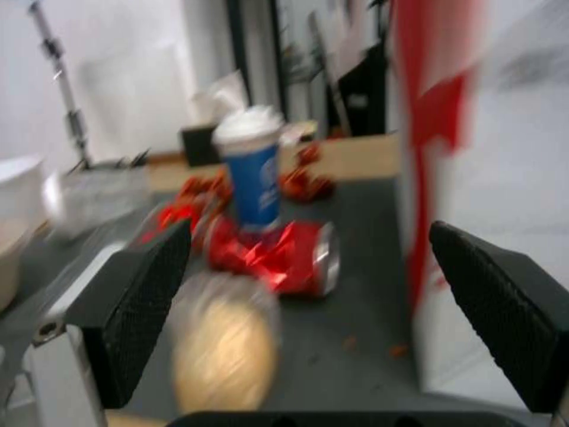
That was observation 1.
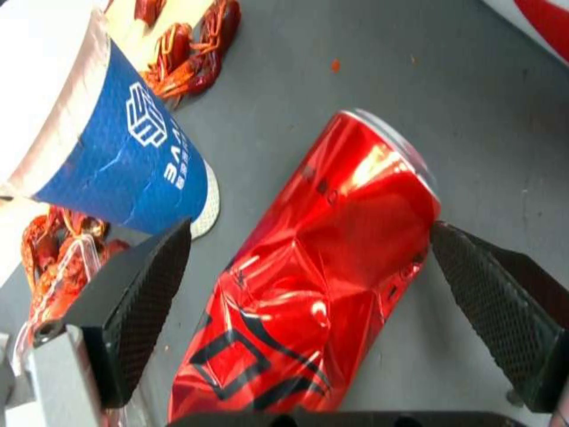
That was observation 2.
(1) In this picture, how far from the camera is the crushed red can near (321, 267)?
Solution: Roughly 11.0 centimeters from the viewpoint.
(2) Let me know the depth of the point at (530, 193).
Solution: I'd estimate 13.1 centimeters.
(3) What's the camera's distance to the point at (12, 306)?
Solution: 36.2 centimeters or so.
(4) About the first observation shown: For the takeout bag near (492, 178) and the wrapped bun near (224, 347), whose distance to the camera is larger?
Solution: I'd go with the wrapped bun.
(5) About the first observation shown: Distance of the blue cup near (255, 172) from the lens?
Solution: It's about 37.7 centimeters away.
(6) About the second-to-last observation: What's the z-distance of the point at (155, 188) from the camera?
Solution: Looks like 67.1 centimeters.
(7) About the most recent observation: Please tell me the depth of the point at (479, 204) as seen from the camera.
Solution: I'd say 14.0 centimeters.
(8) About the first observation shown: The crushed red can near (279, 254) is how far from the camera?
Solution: Roughly 28.8 centimeters.
